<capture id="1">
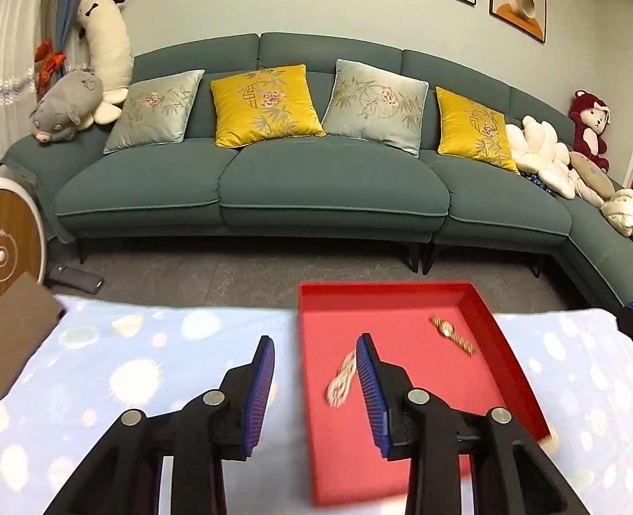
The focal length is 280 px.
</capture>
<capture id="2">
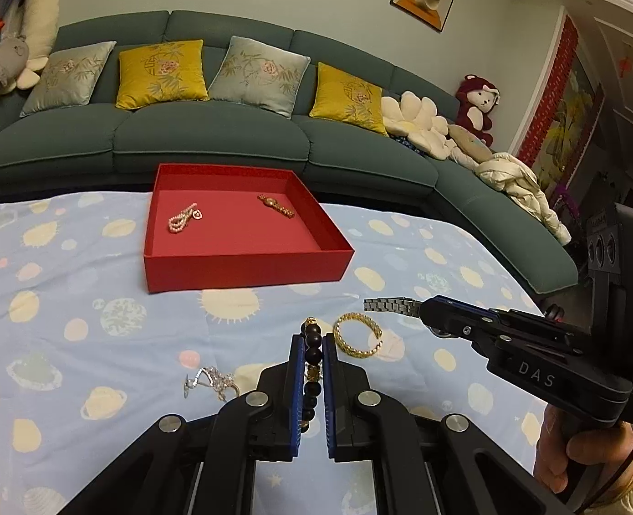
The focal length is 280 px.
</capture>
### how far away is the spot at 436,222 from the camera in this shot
66.6 centimeters

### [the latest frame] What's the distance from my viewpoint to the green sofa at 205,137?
82.2 centimeters

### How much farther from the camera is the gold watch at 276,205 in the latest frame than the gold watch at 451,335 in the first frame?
14.0 centimeters

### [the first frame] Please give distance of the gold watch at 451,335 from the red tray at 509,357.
8.7 centimeters

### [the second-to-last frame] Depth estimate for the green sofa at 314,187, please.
77.7 centimeters

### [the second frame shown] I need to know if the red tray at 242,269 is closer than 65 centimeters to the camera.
yes

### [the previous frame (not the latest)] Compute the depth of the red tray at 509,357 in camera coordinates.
25.7 centimeters

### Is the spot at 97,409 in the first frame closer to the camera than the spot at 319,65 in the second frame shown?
yes

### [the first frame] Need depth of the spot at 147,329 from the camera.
29.9 centimeters

